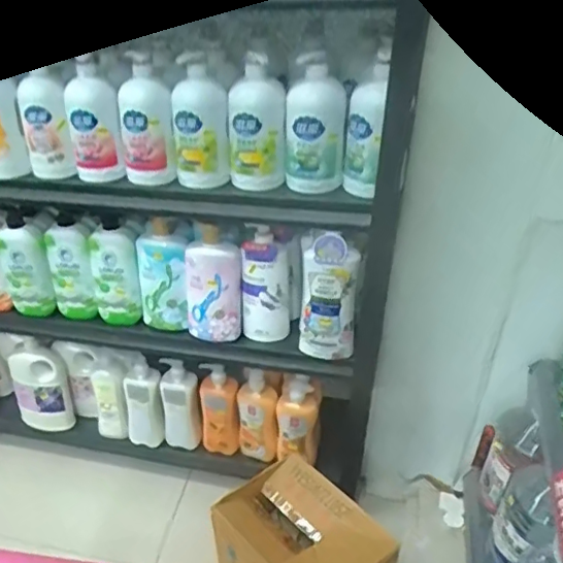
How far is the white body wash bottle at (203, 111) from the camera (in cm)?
106.6
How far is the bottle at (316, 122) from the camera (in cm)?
101.8
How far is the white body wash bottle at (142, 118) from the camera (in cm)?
107.1
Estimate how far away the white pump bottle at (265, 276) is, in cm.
125.0
